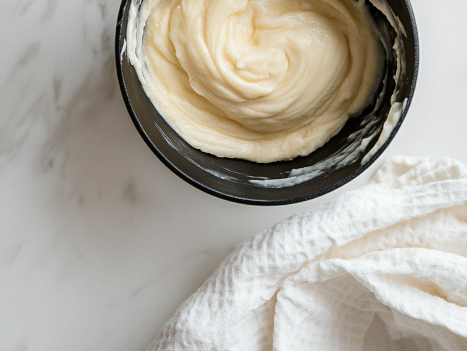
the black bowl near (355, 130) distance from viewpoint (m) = 0.571
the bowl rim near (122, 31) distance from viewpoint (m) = 0.516
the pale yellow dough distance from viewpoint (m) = 0.567
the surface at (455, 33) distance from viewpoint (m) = 0.590
